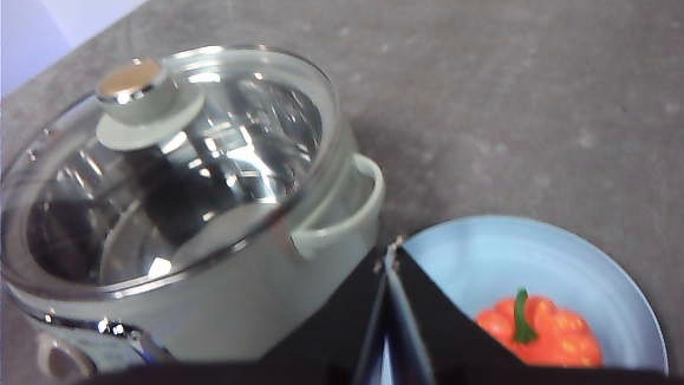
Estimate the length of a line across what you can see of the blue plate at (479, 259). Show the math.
True size ≈ 17.1 cm
Edges: (413, 236), (658, 323)
Size in the image = √((658 - 413)² + (323 - 236)²) = 260 px
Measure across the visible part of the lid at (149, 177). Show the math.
True size ≈ 23.3 cm
Edges: (8, 279), (309, 62)
Size in the image = √((309 - 8)² + (279 - 62)²) = 371 px
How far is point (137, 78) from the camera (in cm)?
32.4
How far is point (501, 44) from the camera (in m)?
0.623
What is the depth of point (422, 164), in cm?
50.1
